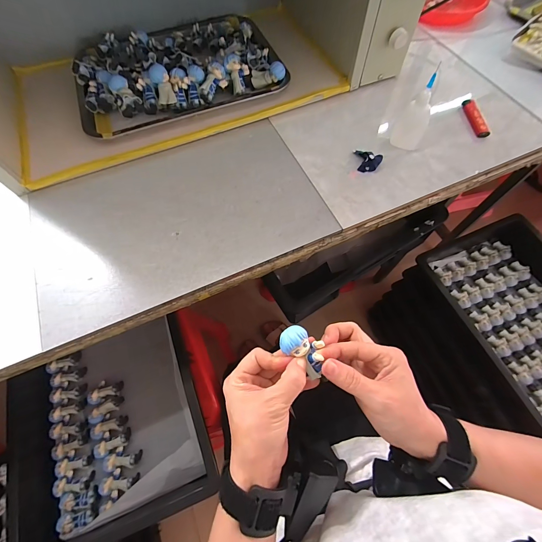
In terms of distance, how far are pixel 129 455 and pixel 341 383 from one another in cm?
47.5

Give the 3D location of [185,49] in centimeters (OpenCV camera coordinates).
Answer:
(-16.1, -41.9, 53.1)

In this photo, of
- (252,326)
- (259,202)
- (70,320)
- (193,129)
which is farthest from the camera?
(252,326)

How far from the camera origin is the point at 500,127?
0.455 metres

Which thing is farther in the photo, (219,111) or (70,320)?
(219,111)

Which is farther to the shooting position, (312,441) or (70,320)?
(312,441)

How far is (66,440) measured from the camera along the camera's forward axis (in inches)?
20.35

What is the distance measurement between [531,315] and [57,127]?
103.7cm

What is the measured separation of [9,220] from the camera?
0.485 metres

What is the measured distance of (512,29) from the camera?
1.865ft

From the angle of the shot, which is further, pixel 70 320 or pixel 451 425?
pixel 70 320

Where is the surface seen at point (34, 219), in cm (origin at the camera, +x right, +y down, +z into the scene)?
(-34.4, -7.4, 40.9)

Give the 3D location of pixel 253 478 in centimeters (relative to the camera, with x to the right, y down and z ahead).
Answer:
(-1.4, 16.4, 22.2)

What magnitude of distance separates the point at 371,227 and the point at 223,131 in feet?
0.946

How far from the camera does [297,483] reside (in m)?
0.247

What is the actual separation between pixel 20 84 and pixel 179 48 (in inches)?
11.46

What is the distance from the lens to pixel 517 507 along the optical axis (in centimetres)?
20.3

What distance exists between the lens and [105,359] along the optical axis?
0.592m

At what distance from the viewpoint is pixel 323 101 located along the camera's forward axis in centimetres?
49.5

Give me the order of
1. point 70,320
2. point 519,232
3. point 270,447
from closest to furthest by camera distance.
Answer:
point 270,447 → point 70,320 → point 519,232

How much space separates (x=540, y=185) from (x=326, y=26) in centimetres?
143.5

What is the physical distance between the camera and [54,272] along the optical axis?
37.0 centimetres

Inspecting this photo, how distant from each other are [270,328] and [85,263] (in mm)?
738
